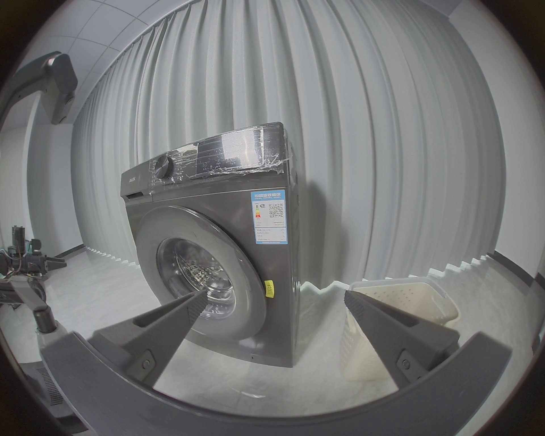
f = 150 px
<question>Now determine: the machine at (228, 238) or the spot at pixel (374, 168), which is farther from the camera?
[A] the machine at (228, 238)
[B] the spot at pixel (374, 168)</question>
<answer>[B] the spot at pixel (374, 168)</answer>
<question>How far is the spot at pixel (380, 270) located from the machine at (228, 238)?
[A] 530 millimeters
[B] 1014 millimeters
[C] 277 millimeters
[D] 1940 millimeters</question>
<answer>[B] 1014 millimeters</answer>
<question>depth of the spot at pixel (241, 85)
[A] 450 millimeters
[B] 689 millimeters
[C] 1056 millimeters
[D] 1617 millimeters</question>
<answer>[B] 689 millimeters</answer>
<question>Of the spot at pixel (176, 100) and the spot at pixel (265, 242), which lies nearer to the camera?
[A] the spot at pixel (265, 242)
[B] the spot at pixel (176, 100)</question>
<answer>[A] the spot at pixel (265, 242)</answer>
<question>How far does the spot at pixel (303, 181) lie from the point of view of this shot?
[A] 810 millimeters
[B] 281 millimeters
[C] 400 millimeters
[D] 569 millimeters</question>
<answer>[A] 810 millimeters</answer>
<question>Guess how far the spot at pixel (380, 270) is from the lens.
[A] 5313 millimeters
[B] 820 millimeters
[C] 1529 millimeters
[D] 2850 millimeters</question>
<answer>[B] 820 millimeters</answer>
